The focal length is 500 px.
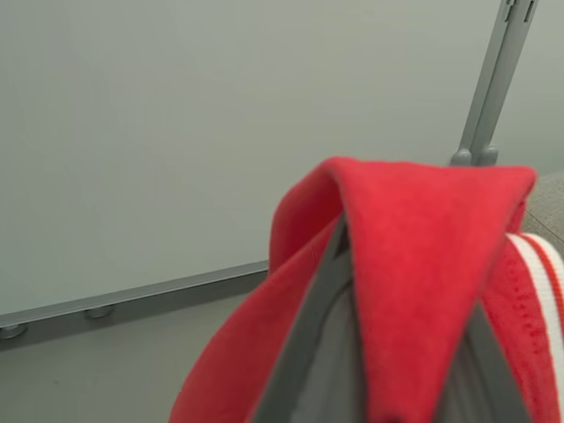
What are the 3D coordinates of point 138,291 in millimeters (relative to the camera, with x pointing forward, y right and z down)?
(714, -185, 104)

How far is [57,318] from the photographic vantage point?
0.761 meters

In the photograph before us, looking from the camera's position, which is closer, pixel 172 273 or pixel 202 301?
pixel 172 273

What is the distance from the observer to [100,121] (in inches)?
22.02

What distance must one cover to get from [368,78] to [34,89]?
15.12 inches

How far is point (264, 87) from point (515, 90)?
0.441m

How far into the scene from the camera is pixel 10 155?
1.801 ft

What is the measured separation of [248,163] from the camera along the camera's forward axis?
65.9cm

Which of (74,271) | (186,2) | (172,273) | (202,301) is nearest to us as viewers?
(186,2)

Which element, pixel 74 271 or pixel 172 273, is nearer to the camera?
pixel 74 271

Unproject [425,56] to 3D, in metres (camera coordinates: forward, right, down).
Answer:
(0.662, 0.203, -0.221)

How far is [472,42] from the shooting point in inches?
26.70

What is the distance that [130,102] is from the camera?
55.8cm

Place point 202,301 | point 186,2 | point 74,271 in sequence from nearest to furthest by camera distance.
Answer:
1. point 186,2
2. point 74,271
3. point 202,301

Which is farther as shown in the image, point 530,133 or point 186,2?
point 530,133

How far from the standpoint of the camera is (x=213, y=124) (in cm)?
61.0

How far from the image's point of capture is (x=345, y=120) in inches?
26.64

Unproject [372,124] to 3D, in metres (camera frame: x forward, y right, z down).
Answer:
(0.698, 0.132, -0.126)

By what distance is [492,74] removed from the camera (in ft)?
2.404

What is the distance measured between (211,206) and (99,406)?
26.9 centimetres

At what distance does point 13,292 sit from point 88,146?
0.205 meters

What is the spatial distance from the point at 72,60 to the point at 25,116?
0.243 feet

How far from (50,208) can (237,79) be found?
0.251m
